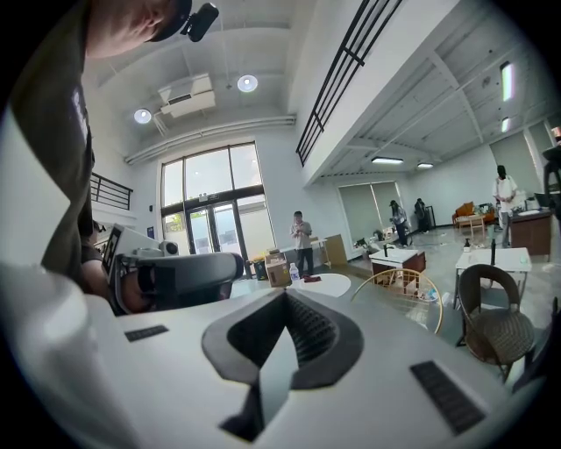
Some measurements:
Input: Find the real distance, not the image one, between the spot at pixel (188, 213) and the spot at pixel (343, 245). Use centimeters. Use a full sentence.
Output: The spot at pixel (343, 245) lies at a distance from the spot at pixel (188, 213) of about 494.6 cm.
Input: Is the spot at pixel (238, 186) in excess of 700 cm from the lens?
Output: No
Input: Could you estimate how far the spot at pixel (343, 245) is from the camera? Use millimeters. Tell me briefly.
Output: The spot at pixel (343, 245) sits 3868 mm from the camera.
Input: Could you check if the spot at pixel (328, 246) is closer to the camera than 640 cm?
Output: Yes
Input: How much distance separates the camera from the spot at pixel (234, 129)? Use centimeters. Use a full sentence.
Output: Along the camera's viewing axis, the spot at pixel (234, 129) is 355.6 cm out.
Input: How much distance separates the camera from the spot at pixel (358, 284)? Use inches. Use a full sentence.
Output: From the viewpoint of this photo, the spot at pixel (358, 284) is 77.7 in away.
